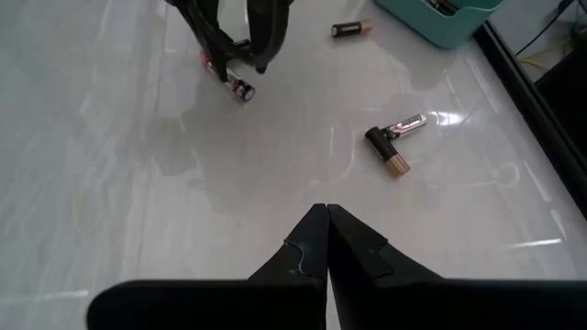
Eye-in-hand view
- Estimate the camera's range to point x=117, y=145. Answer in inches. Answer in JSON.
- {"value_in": 8.9}
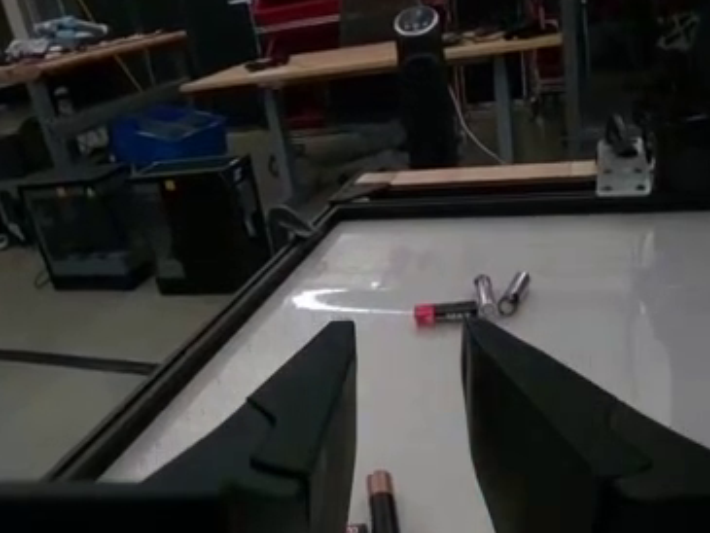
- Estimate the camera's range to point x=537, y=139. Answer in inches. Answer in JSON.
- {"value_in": 129.7}
